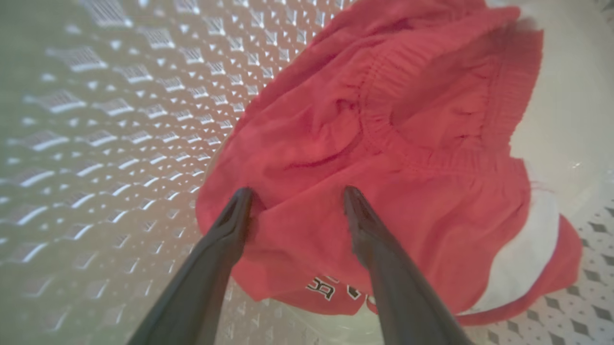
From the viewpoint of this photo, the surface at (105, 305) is 9.9 centimeters away.
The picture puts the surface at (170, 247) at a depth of 13.3 centimeters.
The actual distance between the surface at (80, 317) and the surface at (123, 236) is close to 3.5 centimeters.
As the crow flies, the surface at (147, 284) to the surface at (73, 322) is 3.3 centimeters.
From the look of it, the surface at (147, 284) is 11.8 centimeters from the camera.
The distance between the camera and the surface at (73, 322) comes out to 8.7 centimeters.
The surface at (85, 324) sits 9.1 centimeters from the camera.
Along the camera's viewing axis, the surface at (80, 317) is 9.0 centimeters out.
